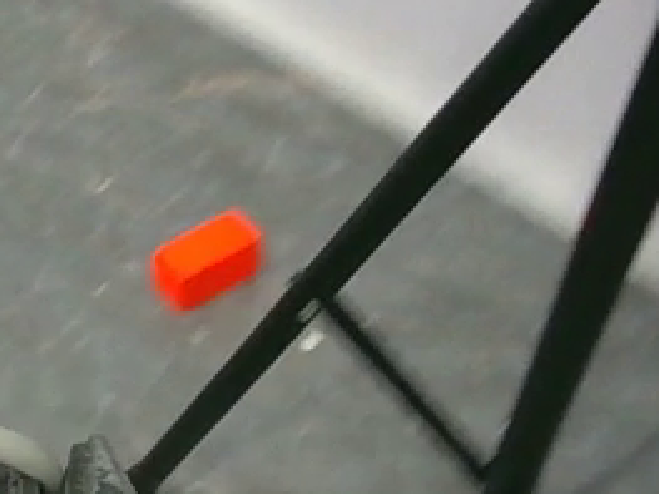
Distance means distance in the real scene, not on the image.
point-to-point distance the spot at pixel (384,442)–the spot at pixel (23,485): 39.8 centimetres
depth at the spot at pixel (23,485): 11.6 centimetres
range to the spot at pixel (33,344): 52.7 centimetres
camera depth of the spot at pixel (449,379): 53.5 centimetres
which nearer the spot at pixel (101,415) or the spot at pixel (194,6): the spot at pixel (101,415)
